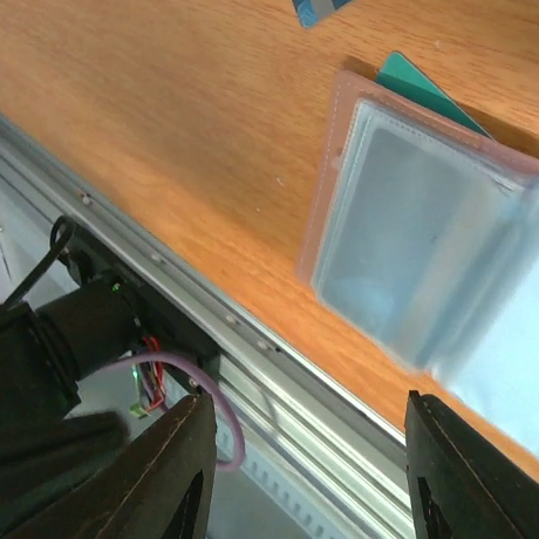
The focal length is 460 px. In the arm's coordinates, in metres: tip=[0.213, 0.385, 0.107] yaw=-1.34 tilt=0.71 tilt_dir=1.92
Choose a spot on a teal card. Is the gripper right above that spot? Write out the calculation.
Teal card: at (400, 75)
Where the gripper would land: (478, 259)
Error right in the picture ≈ -0.041 m
Error up in the picture ≈ 0.052 m
Picture right, in the arm's axes = (cos(yaw), sin(yaw)) = (cos(-1.34), sin(-1.34)) = (0.229, -0.973)
Picture up, in the arm's axes = (-sin(yaw), cos(yaw)) = (0.973, 0.229)
Move = error right × picture right + error up × picture up = -0.041 × (0.229, -0.973) + 0.052 × (0.973, 0.229) = (0.041, 0.052) m
Target = tip + move = (0.213, 0.385) + (0.041, 0.052) = (0.254, 0.437) m
Length of the move = √(0.041² + 0.052²) = 0.066 m
Lined up (within 0.02 m)? 0.066 ≥ 0.02, so no
